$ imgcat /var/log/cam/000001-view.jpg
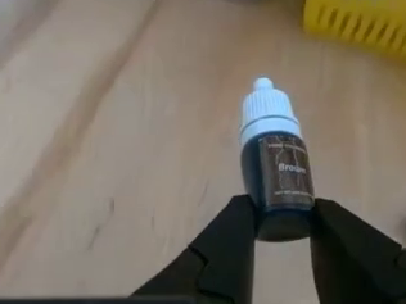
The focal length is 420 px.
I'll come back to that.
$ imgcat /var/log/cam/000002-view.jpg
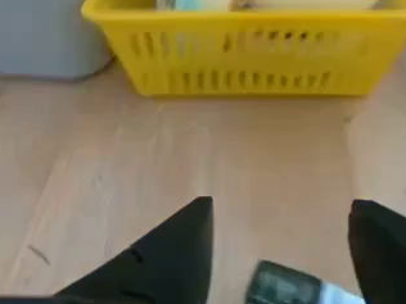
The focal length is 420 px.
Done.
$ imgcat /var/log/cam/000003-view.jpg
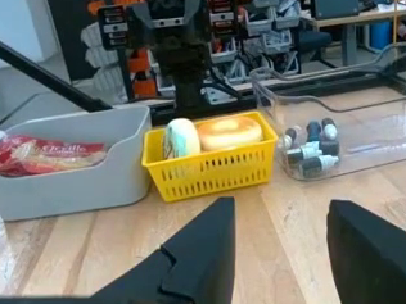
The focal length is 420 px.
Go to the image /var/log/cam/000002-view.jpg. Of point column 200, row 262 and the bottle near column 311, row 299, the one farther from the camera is the bottle near column 311, row 299.
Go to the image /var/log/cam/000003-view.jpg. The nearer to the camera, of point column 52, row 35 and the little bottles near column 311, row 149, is the little bottles near column 311, row 149.
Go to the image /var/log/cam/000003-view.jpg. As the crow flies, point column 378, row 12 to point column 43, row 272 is 226.7 centimeters.
